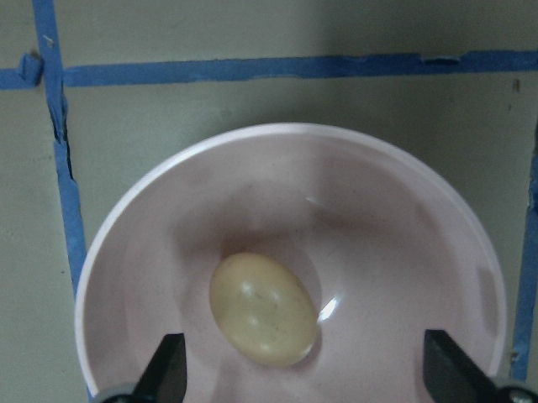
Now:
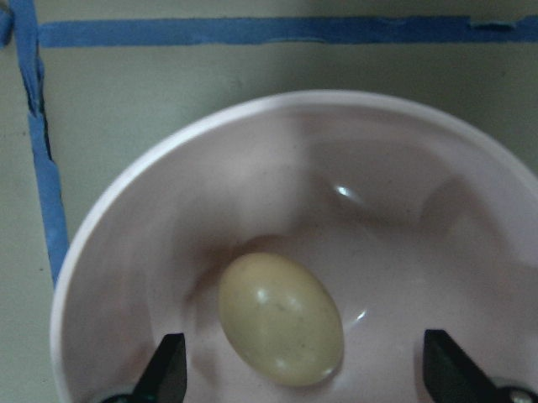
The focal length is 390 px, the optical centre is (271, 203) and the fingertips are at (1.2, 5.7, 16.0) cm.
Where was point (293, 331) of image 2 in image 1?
[275, 319]
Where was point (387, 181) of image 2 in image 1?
[352, 193]
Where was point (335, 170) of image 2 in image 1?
[309, 184]
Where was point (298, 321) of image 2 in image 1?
[278, 311]
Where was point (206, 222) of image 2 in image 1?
[201, 228]
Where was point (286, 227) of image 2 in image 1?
[269, 231]
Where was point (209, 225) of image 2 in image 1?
[203, 230]
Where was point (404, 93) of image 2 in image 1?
[368, 117]
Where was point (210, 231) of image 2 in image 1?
[204, 235]
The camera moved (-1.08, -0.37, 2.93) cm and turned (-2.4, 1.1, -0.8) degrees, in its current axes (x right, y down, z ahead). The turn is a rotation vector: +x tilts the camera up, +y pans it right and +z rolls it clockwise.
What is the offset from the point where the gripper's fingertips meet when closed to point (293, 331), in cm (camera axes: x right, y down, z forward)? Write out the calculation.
In image 1: (275, 319)
Lens distortion: small
With the camera's turn undone = (275, 319) rotated by (2.4, -1.1, 0.8) degrees = (266, 301)
Parallax in y = 301 - 331 = -30 px
Pixels from centre = 301 - 203 = 98 px
Depth = (focal length × move down - pixels from centre × move ahead) / parallax = (390 × (-0.37) - 98 × 2.93) / (-30) = (-144.3 - 287.14) / (-30) = -431.44 / (-30) = 14.4 cm
Right of the camera = (x - centre x) × depth / focal length = (293 - 271) × 14.4 / 390 = 0.8 cm
Down from the camera = (y - centre y) × depth / focal length = (331 - 203) × 14.4 / 390 = 4.7 cm
Offset = (right, down, depth) - fingertips = (0.8, 4.7, 14.4) - (1.2, 5.7, 16.0) = (-0.4, -1.0, -1.6) cm
Between the fingers? maybe
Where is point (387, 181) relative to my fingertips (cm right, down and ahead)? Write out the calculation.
In image 1: (352, 193)
Lens distortion: small
With the camera's turn undone = (352, 193) rotated by (2.4, -1.1, 0.8) degrees = (345, 178)
Parallax in x = 345 - 387 = -42 px
Pixels from centre = 345 - 271 = 74 px
Depth = (focal length × move right - pixels from centre × move ahead) / parallax = (390 × (-1.08) - 74 × 2.93) / (-42) = (-421.2 - 216.82) / (-42) = -638.02 / (-42) = 15.2 cm
Right of the camera = (x - centre x) × depth / focal length = (387 - 271) × 15.2 / 390 = 4.5 cm
Down from the camera = (y - centre y) × depth / focal length = (181 - 203) × 15.2 / 390 = -0.9 cm
Offset = (right, down, depth) - fingertips = (4.5, -0.9, 15.2) - (1.2, 5.7, 16.0) = (3.3, -6.6, -0.8) cm
Between the fingers? no
